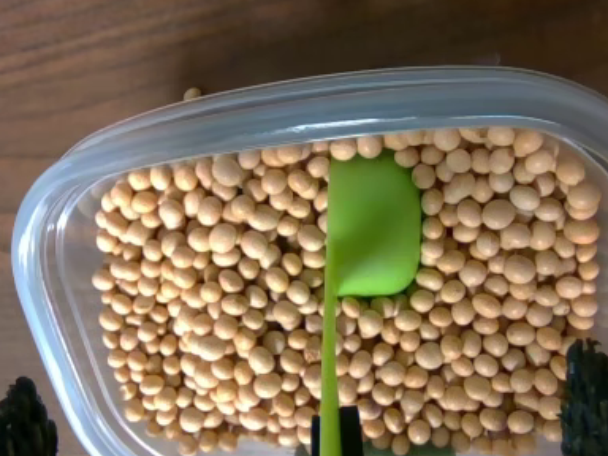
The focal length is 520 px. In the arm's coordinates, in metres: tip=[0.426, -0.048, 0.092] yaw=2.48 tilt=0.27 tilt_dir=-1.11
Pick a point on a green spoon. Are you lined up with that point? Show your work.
Green spoon: pixel (372, 258)
Where the gripper would land: (334, 300)
Gap right in the image ≈ 0.010 m
Gap up in the image ≈ 0.015 m
Image right, in the arm's axes = (cos(yaw), sin(yaw)) = (cos(2.48), sin(2.48)) = (-0.789, 0.614)
Image up, in the arm's axes = (-sin(yaw), cos(yaw)) = (-0.614, -0.789)
Move = gap right × image right + gap up × image up = 0.010 × (-0.789, 0.614) + 0.015 × (-0.614, -0.789) = (-0.017, -0.006) m
Goal = tip + move = (0.426, -0.048) + (-0.017, -0.006) = (0.409, -0.054) m
Length of the move = √((-0.017)² + (-0.006)²) = 0.018 m
Lined up (within 0.02 m)? 0.018 < 0.02, so yes
